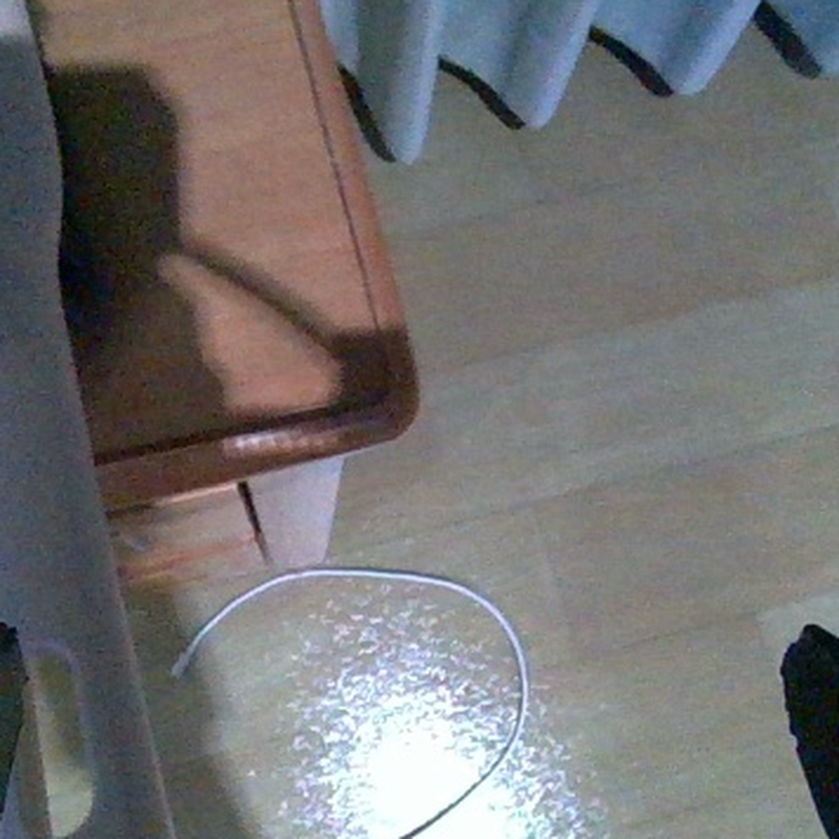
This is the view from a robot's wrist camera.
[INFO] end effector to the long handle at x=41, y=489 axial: 6.5cm
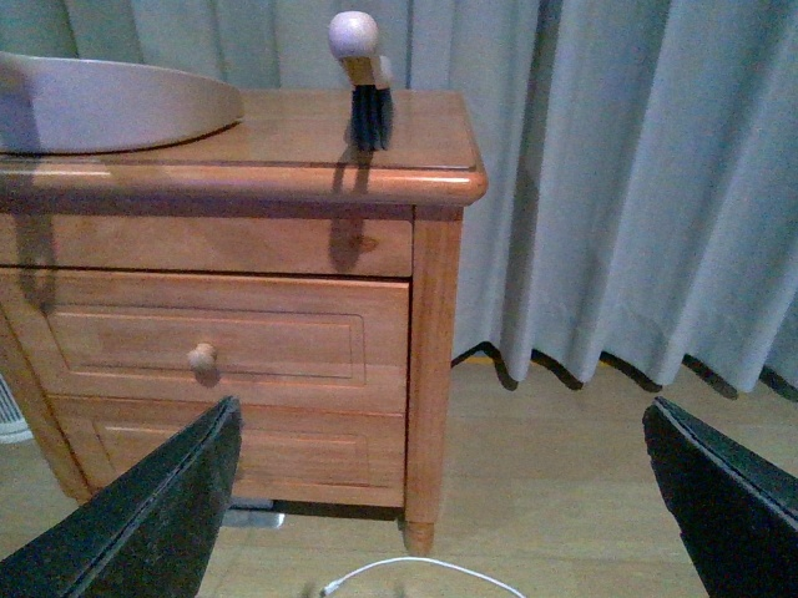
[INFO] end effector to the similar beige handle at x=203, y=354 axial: 28.5cm
